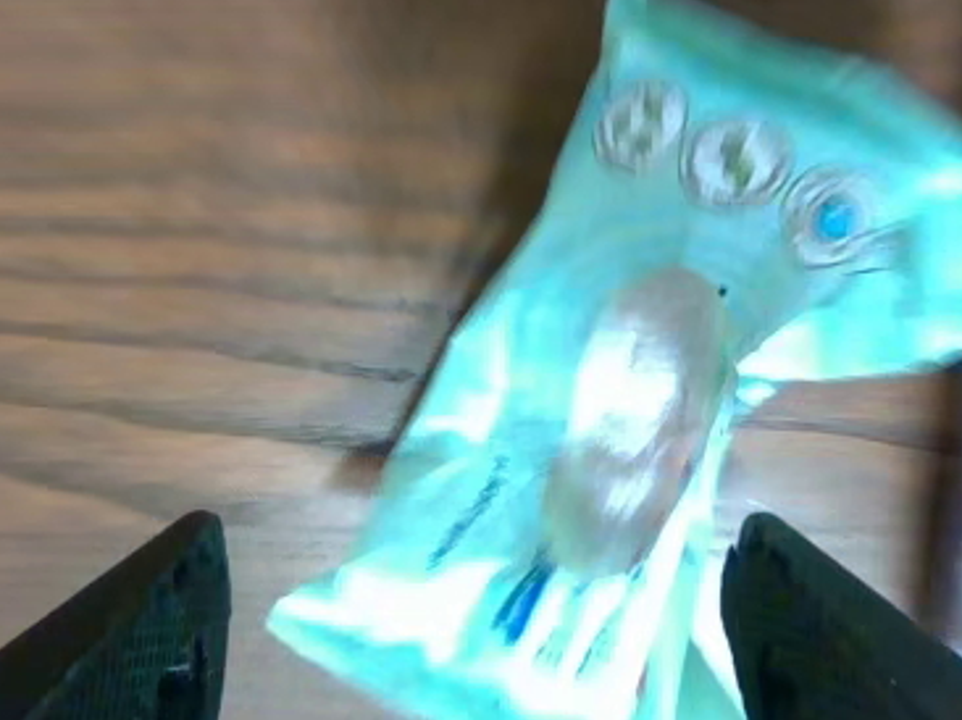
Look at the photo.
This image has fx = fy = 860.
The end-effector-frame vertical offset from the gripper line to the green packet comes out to 23 mm up.
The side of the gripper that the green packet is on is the right.
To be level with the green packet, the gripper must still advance 35 mm.
